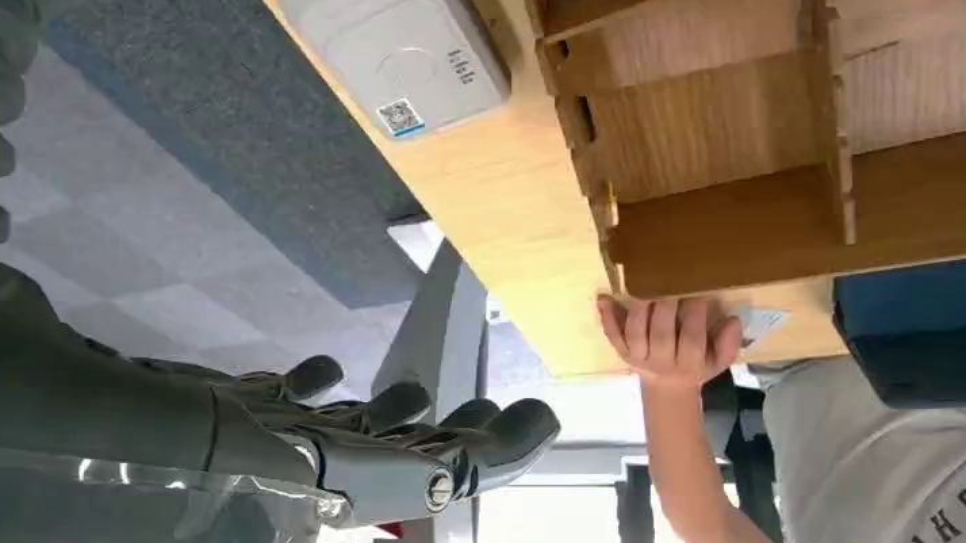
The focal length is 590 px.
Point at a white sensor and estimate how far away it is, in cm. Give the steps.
Position in the image: (398, 27)
Endpoints: (325, 64), (466, 1)
Apparent size = √((466 − 325)² + (64 − 1)²) = 154 px
Actual size ≈ 8.5 cm
Depth = focal length × actual size ÷ apparent size = 590 × 8.5 ÷ 154 = 32.6 cm
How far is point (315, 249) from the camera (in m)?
1.935
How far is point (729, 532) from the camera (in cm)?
62.2
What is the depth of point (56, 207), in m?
1.920
